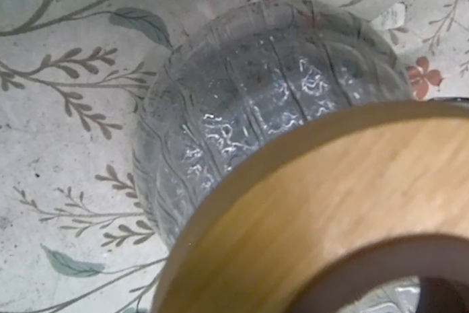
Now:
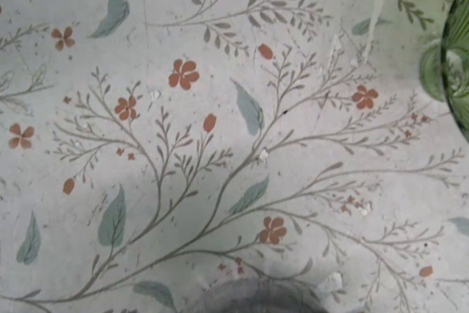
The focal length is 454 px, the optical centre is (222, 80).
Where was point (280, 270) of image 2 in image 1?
out of view
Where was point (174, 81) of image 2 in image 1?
out of view
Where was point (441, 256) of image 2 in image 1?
out of view
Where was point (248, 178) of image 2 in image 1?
out of view
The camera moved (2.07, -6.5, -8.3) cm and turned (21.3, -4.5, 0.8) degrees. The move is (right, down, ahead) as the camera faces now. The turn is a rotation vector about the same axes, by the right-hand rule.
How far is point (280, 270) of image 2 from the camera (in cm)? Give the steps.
Match in image 1: out of view, so can't triangulate
Estimated depth ≈ 25.5 cm
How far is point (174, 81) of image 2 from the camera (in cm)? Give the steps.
Match in image 1: out of view, so can't triangulate
Estimated depth ≈ 25.3 cm
